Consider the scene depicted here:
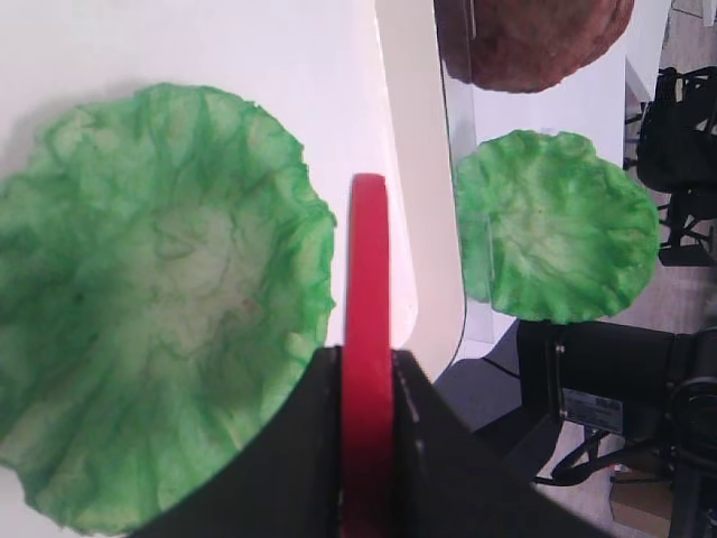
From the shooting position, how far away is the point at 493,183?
305mm

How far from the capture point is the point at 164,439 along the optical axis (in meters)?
0.15

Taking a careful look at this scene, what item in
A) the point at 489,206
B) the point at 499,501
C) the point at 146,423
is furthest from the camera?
the point at 489,206

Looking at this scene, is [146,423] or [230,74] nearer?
[146,423]

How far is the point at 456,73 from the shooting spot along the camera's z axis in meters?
0.26

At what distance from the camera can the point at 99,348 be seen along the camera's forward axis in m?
0.14

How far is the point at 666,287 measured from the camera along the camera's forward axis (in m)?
4.04

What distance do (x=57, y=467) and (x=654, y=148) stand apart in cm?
299.7

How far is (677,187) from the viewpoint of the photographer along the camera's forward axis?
8.882 ft

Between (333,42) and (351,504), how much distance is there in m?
0.18

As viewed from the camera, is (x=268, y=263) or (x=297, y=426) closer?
(x=297, y=426)

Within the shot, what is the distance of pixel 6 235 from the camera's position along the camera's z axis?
0.12 metres

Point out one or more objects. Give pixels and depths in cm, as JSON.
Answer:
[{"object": "tomato slice", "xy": [369, 281], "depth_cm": 9.7}, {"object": "lettuce", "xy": [158, 291], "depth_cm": 14.6}]

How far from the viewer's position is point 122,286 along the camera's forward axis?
0.454ft

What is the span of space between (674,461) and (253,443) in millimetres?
484

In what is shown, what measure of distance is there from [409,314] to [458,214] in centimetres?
5.9

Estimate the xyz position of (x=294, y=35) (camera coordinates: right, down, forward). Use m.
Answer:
(-0.024, -0.077, 0.202)

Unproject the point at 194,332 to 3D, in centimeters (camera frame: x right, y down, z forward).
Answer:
(-4.7, 2.5, 15.7)
